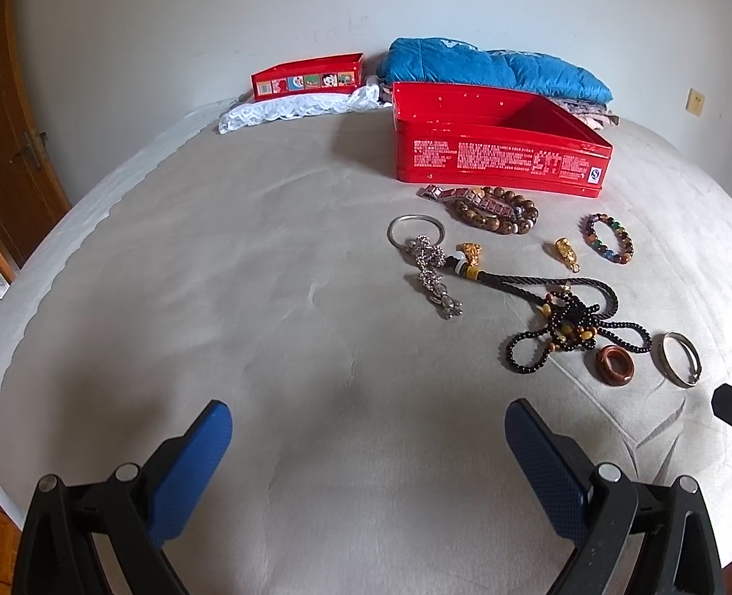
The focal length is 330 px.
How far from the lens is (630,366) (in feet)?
0.523

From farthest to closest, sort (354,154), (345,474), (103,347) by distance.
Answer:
(354,154) → (103,347) → (345,474)

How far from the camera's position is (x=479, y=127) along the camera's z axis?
27.6cm

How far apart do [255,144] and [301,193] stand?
209mm

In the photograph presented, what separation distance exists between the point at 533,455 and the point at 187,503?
10.0cm

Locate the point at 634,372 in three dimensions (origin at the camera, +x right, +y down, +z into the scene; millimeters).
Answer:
(178, 47, 162)

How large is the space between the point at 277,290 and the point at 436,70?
52.5 cm

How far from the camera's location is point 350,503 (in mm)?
133

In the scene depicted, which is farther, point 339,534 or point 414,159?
point 414,159

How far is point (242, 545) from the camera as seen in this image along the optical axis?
118 millimetres

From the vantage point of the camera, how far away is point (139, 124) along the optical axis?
2.679 ft

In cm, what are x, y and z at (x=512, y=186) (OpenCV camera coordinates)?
(15.6, -12.1, 31.7)

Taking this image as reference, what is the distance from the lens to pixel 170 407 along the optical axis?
171 mm

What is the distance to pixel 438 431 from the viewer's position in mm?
156

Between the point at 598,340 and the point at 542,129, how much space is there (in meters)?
0.406

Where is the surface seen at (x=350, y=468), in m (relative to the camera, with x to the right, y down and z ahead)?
(-0.008, 0.083, 0.146)

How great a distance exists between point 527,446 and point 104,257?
1.379 ft

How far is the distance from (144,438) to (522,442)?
0.200 meters

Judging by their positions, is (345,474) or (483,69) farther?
(483,69)

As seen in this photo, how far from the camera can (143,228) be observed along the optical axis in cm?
32.3

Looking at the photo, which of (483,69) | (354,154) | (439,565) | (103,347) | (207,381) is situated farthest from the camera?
(483,69)

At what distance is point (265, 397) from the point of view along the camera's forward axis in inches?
6.87
